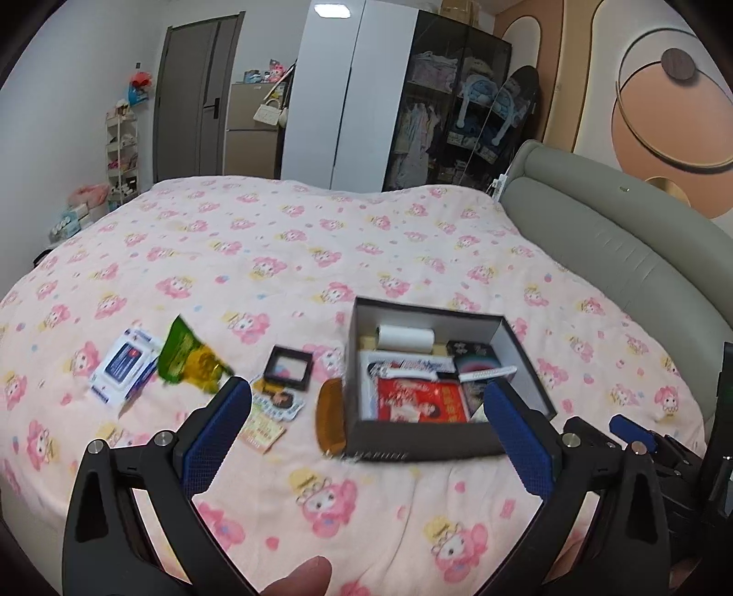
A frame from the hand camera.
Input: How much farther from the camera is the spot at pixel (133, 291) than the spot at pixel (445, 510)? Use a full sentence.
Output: The depth of the spot at pixel (133, 291) minus the depth of the spot at pixel (445, 510) comes out to 7.6 inches.
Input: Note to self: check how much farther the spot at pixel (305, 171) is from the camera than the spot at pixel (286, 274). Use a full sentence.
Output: Taking the spot at pixel (286, 274) as the reference, the spot at pixel (305, 171) is farther away by 49.8 inches.
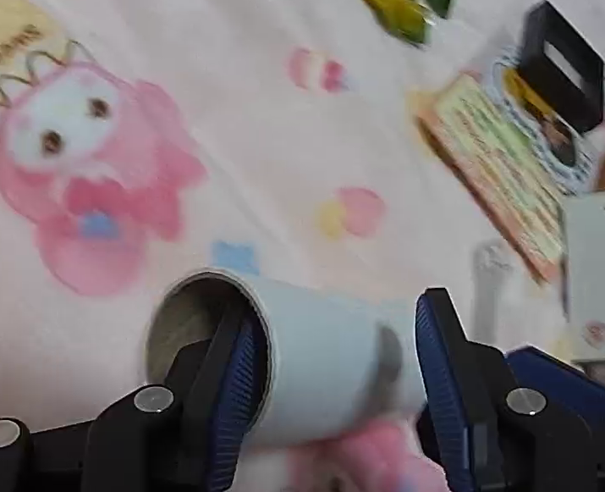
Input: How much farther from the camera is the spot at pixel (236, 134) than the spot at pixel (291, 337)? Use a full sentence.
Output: The depth of the spot at pixel (236, 134) minus the depth of the spot at pixel (291, 337) comes out to 2.9 inches.
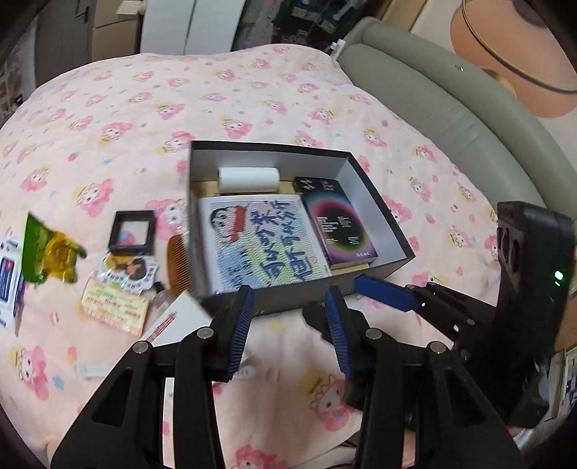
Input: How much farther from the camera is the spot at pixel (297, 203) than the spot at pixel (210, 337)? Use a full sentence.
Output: The depth of the spot at pixel (297, 203) minus the depth of the spot at pixel (210, 337) comes out to 11.9 inches.
